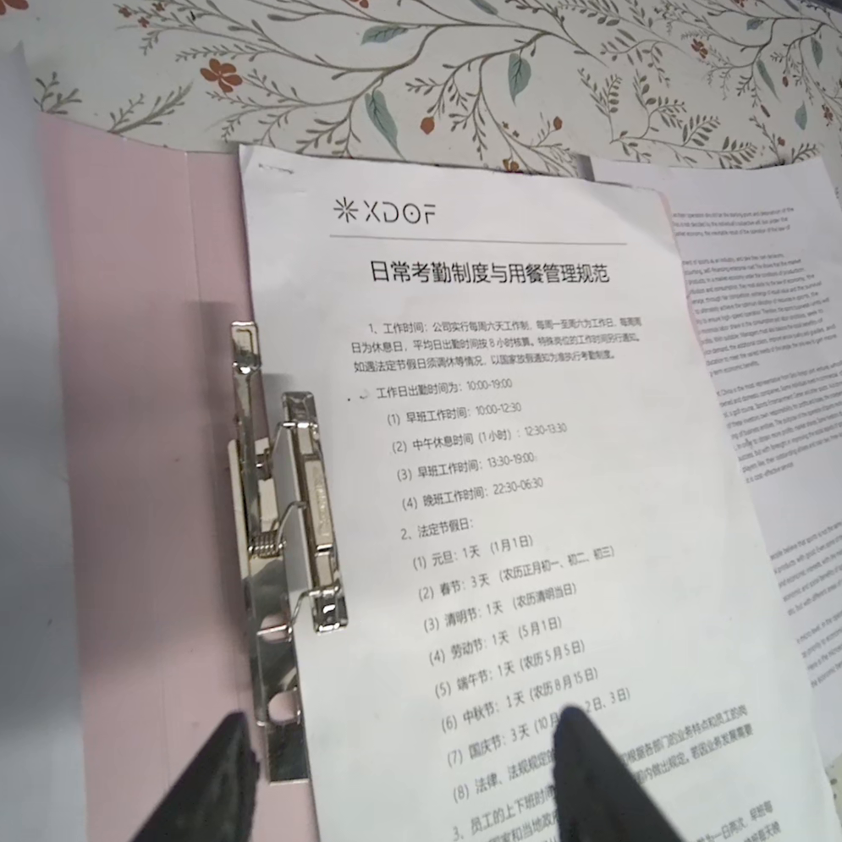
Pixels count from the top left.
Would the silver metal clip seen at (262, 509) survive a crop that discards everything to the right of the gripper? Yes
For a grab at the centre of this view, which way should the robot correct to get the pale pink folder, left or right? Left
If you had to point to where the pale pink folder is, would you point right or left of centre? Left
